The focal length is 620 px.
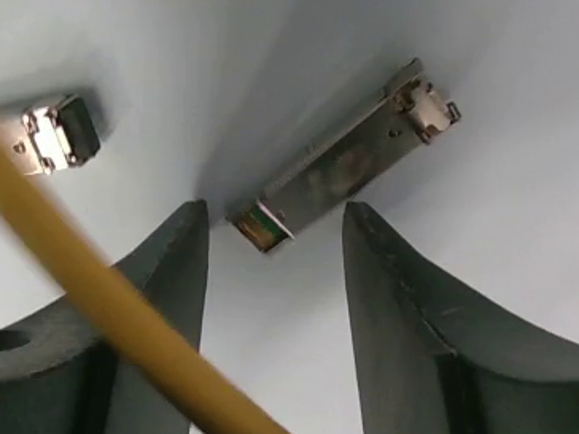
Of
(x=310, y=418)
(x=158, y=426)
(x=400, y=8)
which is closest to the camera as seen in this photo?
(x=158, y=426)

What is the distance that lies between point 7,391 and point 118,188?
0.10 metres

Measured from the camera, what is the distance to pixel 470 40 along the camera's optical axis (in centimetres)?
14.0

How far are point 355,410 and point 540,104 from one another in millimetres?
101

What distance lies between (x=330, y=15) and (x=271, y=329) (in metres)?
0.09

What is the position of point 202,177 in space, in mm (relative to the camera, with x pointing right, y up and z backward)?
(-22, 10, -154)

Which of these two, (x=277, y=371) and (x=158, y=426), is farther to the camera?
(x=277, y=371)

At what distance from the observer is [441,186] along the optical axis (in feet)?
0.51

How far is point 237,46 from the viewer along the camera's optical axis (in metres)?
0.14

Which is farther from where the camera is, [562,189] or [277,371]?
[277,371]

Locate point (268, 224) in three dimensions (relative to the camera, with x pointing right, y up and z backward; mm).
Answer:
(-5, -2, -154)

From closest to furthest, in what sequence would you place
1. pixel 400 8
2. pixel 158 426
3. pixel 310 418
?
pixel 158 426 < pixel 400 8 < pixel 310 418

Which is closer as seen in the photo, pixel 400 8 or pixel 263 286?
pixel 400 8

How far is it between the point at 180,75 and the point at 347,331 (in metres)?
0.08

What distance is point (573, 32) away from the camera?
0.456 feet

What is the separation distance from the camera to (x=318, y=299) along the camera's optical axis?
0.17m

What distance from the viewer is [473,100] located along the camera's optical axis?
0.15 metres

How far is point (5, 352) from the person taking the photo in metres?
0.07

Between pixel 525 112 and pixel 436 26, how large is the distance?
0.03 metres

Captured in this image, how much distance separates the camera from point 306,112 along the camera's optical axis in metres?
0.15

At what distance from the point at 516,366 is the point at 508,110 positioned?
0.304 feet

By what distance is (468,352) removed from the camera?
0.07 m

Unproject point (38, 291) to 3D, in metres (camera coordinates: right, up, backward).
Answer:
(-0.069, -0.021, -0.169)
